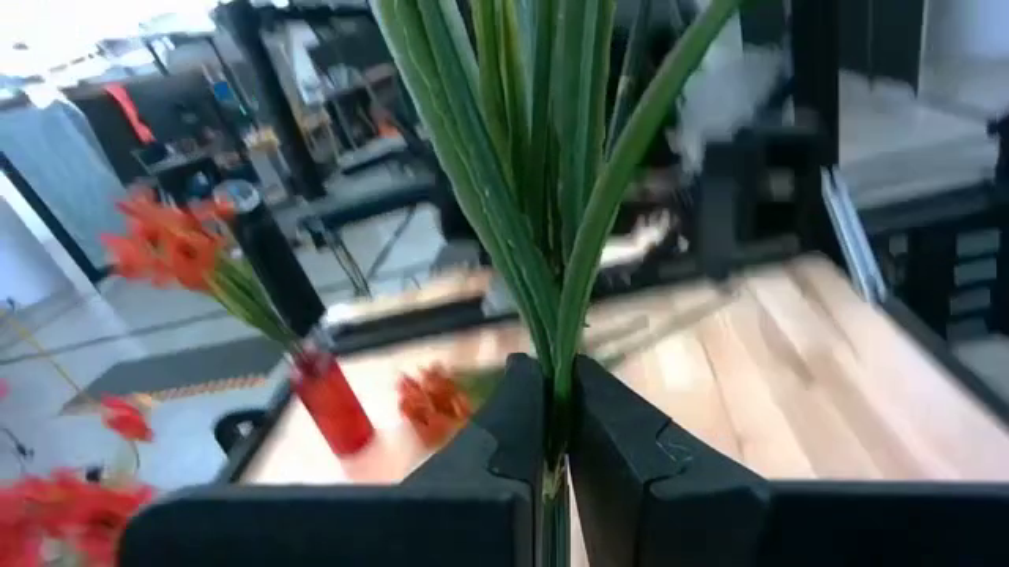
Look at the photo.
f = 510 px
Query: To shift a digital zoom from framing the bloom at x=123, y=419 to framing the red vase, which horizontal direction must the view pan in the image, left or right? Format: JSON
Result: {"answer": "right"}
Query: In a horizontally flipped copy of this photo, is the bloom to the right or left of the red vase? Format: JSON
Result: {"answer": "right"}
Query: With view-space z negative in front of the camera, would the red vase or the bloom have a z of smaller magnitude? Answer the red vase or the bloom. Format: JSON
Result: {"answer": "the bloom"}
